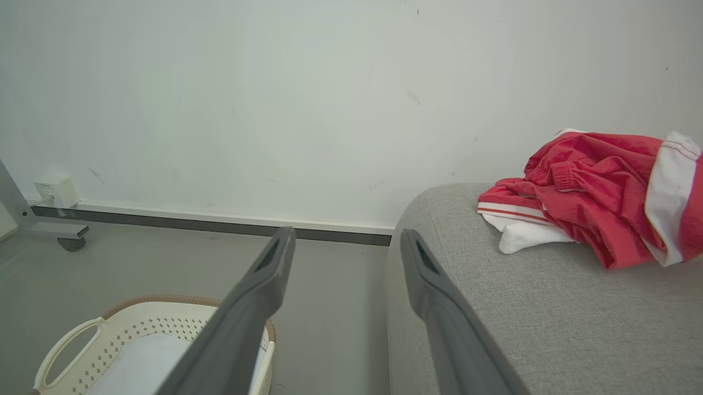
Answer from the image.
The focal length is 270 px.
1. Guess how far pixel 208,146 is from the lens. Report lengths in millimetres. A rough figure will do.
703
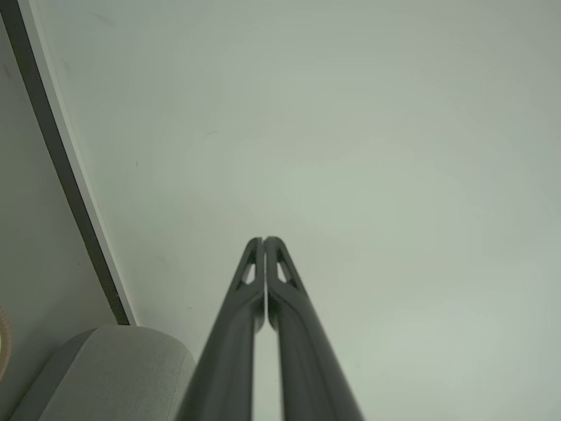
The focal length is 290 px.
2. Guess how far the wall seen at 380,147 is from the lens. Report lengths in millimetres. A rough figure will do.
640
